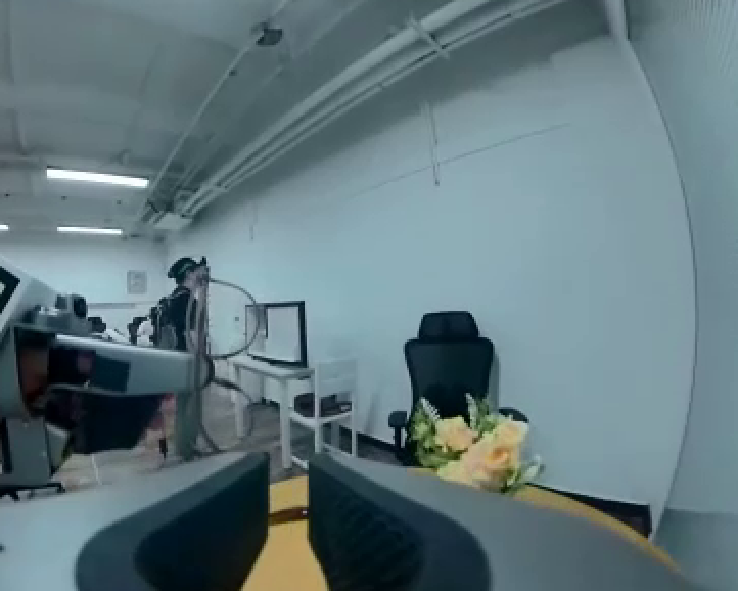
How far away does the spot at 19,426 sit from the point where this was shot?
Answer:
The distance from the camera to the spot at 19,426 is 4.0 inches.
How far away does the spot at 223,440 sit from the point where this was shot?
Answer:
The distance from the camera to the spot at 223,440 is 98.0 inches.
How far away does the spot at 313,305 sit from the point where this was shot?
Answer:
The distance from the camera to the spot at 313,305 is 115.0 inches.
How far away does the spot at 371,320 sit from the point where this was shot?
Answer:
The distance from the camera to the spot at 371,320 is 98.3 inches.
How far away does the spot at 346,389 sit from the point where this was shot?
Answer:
The distance from the camera to the spot at 346,389 is 79.2 inches.
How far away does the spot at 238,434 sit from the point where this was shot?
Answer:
The distance from the camera to the spot at 238,434 is 99.7 inches.
